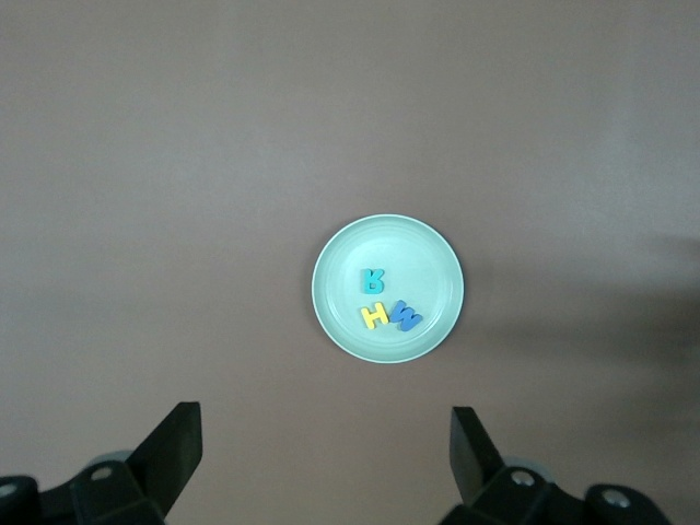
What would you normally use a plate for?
A plate is normally used for serving or holding food.

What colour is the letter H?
The letter H is yellow.

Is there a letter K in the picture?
Yes, there is.

Pick the nearer of the mint plate at column 428, row 267 and the spot at column 112, row 479.
The spot at column 112, row 479

I want to know how far the spot at column 293, row 109 is from the camera.
56.7 cm

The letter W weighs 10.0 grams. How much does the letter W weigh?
10.0 grams

